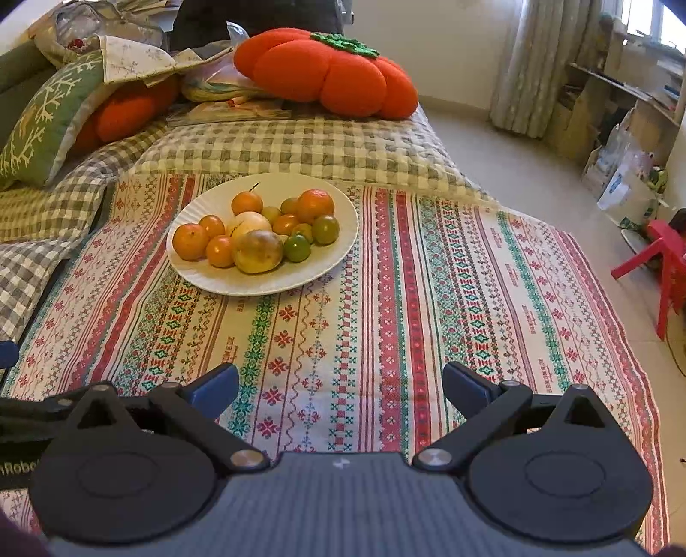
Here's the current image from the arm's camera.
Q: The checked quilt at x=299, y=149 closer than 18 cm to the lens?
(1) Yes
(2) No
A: 2
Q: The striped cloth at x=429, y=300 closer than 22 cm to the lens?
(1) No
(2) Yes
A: 1
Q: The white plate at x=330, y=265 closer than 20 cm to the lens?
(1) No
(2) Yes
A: 1
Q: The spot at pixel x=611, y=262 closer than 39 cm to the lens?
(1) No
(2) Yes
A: 1
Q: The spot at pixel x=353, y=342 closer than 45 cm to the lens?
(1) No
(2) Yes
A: 2
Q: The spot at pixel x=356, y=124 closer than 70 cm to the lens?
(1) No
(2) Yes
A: 2
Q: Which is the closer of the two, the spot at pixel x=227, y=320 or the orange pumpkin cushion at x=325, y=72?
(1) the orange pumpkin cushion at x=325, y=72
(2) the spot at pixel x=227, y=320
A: 2
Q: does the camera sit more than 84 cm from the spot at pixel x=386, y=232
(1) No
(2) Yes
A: 1
